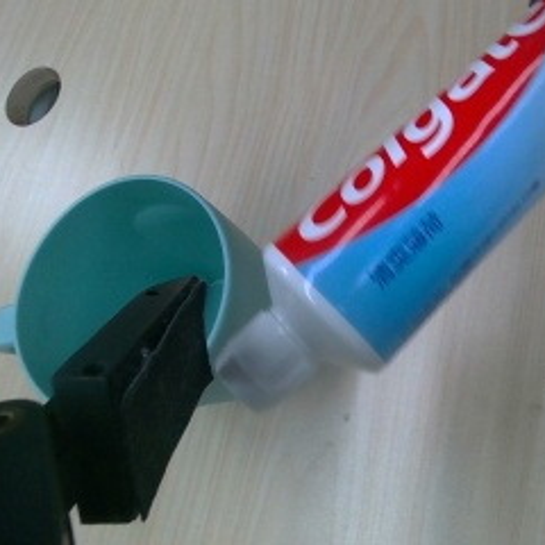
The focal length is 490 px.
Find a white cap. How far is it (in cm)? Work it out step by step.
Location: (264, 364)
Edge pixels: (232, 394), (293, 337)
Size in pixels = √((293 - 232)² + (394 - 337)²) = 83 px
True size ≈ 1.7 cm
Distance = focal length · true size / size in pixels = 490 · 1.7 / 83 = 10.0 cm
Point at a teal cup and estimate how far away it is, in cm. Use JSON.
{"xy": [141, 235], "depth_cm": 21.0}
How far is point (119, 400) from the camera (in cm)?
6.8
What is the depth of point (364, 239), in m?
0.093
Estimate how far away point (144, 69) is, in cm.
33.8
